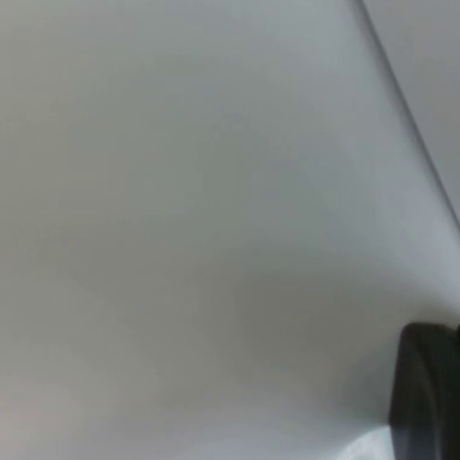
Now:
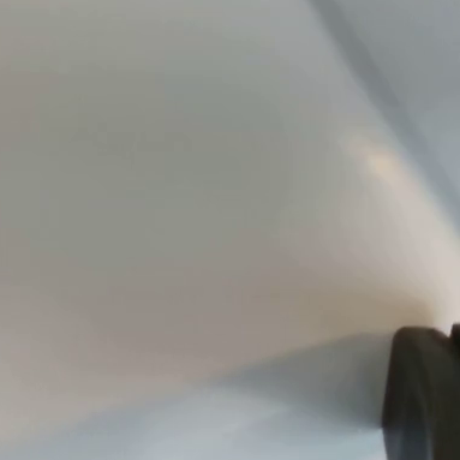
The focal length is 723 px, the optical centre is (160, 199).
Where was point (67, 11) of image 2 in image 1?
out of view
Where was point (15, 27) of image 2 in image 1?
out of view
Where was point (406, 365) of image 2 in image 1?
on the gripper
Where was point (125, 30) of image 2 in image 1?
out of view
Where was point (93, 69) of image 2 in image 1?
out of view
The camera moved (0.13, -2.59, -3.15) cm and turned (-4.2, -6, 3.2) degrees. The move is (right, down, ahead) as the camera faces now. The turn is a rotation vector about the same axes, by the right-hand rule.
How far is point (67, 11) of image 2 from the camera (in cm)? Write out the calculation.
Same point in image 1: out of view, so can't triangulate
Depth by eye ≈ 12.0 cm
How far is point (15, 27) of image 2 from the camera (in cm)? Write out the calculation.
Same point in image 1: out of view, so can't triangulate
Depth by eye ≈ 11.9 cm
